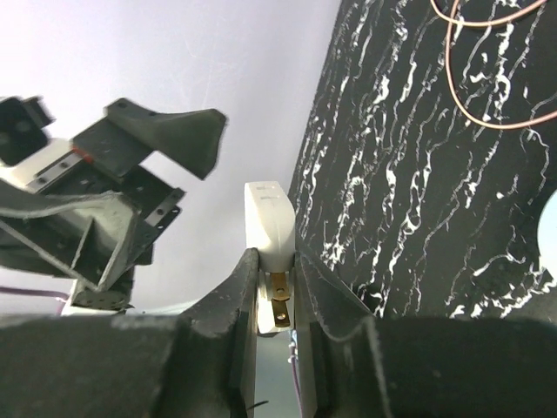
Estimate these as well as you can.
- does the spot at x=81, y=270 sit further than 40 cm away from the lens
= No
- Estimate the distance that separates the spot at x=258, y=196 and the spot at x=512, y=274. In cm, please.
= 26
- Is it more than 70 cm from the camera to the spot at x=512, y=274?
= No
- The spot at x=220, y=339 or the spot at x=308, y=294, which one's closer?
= spot at x=220, y=339
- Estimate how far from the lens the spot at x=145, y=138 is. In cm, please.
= 27
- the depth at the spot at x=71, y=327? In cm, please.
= 3
